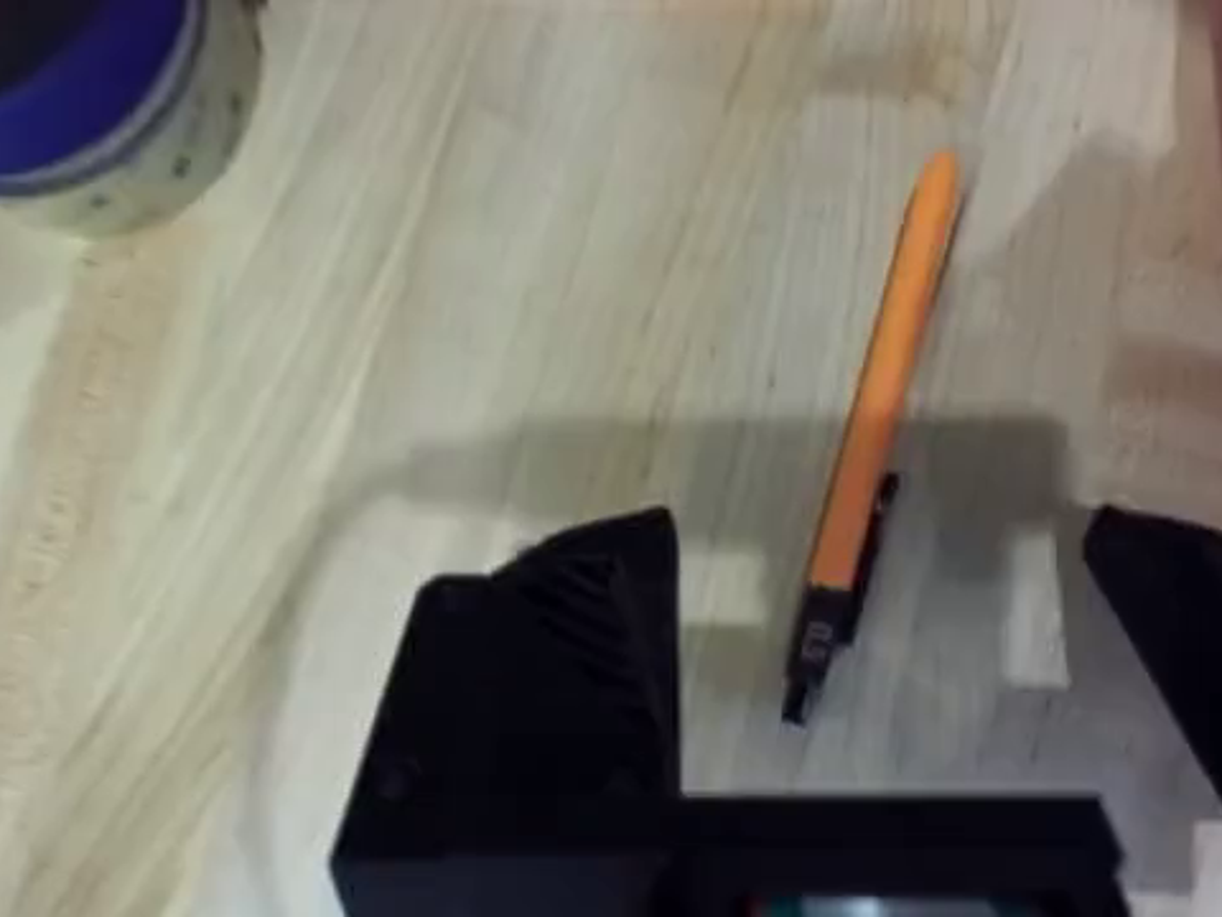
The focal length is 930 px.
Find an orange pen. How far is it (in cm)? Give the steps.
Location: (864, 482)
Endpoints: (798, 721), (952, 156)
Apparent size = √((952 - 798)² + (721 - 156)²) = 586 px
Real size ≈ 14.4 cm
Depth = focal length × real size / apparent size = 930 × 14.4 / 586 = 22.9 cm
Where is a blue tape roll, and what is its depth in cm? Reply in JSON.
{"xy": [26, 128], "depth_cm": 21.8}
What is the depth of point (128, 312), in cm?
25.5
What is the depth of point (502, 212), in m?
0.248
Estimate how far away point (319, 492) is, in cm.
24.3
